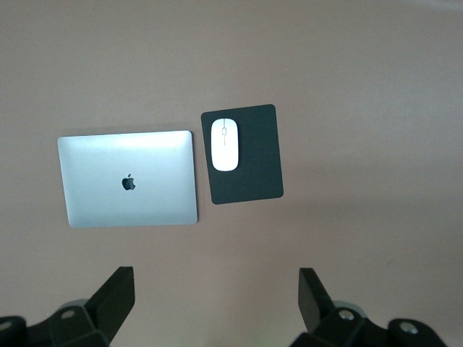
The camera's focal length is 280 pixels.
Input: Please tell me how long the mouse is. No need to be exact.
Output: approximately 11 cm
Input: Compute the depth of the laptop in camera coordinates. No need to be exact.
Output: approximately 64 cm
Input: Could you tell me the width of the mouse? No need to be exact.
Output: approximately 6 cm
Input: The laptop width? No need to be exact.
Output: approximately 21 cm
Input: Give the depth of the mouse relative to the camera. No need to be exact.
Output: approximately 61 cm
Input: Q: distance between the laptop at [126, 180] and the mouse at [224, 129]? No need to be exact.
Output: approximately 25 cm
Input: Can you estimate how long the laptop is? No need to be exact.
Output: approximately 31 cm
